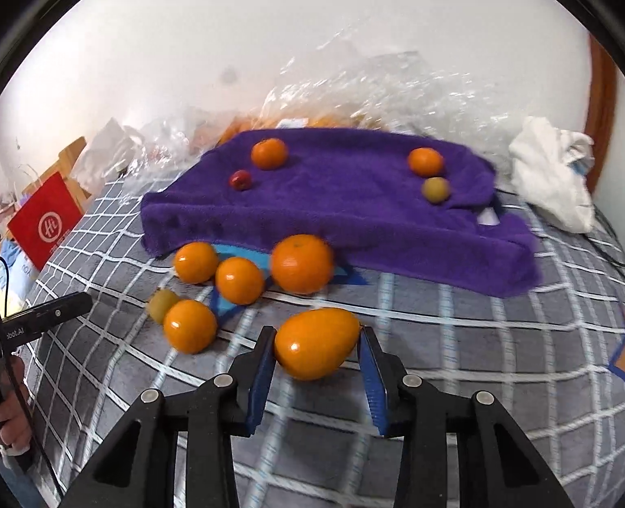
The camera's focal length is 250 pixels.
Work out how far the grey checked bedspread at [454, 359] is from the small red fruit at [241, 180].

roughly 25.3 cm

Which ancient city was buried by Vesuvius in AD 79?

Pompeii was buried when Vesuvius erupted in AD 79.

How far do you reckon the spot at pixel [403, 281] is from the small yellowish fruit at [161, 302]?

roughly 16.9 cm

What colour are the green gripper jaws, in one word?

Black

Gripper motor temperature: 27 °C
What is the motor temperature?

27 °C

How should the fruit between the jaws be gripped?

Close the jaws gently, with just enough force to hold it without bruising it.

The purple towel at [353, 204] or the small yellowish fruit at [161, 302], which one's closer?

the small yellowish fruit

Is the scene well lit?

Yes, the scene is brightly and fairly evenly lit.

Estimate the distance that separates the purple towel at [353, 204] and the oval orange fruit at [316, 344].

roughly 15.8 cm

